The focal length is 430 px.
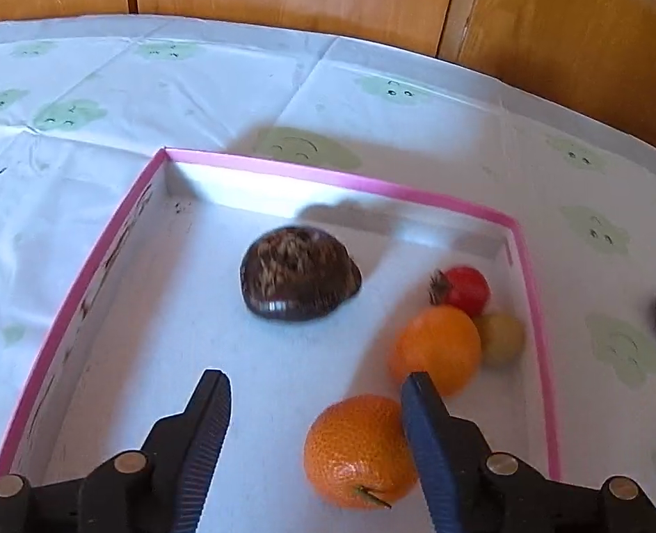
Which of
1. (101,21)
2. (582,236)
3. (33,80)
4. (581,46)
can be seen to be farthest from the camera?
(101,21)

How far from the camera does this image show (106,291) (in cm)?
16.5

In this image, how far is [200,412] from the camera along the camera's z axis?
9.4 cm

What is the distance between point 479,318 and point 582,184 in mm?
197

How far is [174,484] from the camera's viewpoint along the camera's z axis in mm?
71

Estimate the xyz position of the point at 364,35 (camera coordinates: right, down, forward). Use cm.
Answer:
(4.1, -24.5, 40.5)

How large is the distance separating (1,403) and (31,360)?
25mm

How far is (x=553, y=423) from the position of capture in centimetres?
13.6

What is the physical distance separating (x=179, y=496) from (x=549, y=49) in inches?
18.44

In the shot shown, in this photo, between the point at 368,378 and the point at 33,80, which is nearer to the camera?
the point at 368,378

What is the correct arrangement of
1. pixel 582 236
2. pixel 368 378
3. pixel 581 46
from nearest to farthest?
1. pixel 368 378
2. pixel 582 236
3. pixel 581 46

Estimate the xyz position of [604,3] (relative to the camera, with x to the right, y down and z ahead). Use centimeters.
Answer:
(27.6, -25.9, 29.6)

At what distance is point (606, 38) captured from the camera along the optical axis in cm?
32.3

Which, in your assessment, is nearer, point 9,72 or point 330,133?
point 330,133

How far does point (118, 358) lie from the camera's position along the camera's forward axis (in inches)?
6.15

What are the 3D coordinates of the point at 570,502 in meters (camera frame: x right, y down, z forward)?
(0.050, 0.048, 0.067)

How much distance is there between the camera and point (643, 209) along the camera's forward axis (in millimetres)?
289

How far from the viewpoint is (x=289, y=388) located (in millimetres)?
162

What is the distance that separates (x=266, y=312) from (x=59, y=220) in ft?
0.444

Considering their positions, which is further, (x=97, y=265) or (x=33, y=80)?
(x=33, y=80)

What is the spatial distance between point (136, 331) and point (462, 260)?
162 mm

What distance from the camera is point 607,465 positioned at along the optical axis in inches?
6.19

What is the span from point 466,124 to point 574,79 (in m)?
0.189
